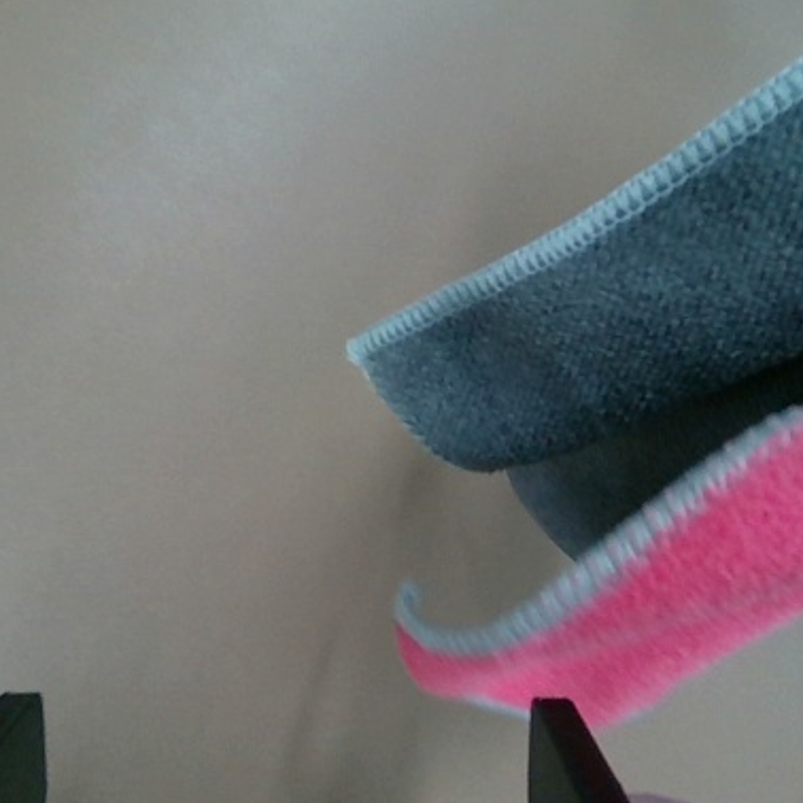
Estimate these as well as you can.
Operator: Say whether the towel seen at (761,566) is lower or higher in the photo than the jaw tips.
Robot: higher
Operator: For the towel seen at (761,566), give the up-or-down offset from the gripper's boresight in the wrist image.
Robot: 3.0 cm up
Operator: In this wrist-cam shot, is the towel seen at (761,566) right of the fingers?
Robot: yep
